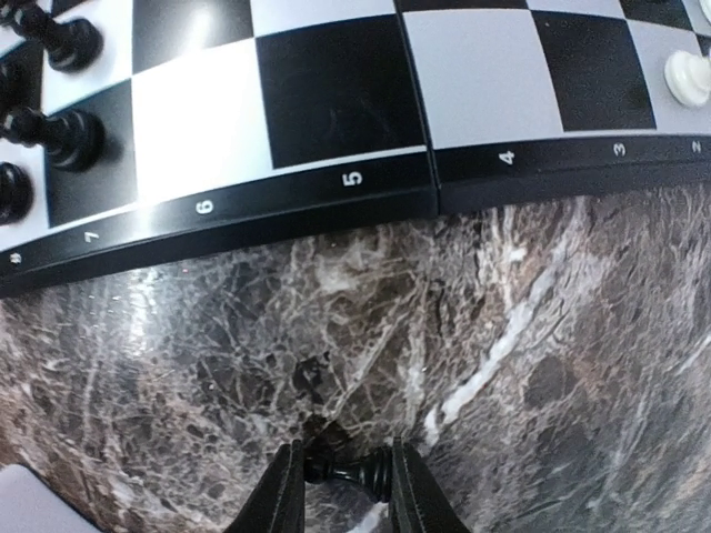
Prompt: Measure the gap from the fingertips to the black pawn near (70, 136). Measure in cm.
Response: 10.9 centimetres.

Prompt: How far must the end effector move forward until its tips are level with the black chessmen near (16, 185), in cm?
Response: 1.5 centimetres.

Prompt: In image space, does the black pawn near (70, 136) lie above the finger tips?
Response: Yes.

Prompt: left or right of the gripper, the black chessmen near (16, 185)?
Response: Left.

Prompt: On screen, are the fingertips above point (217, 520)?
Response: Yes.

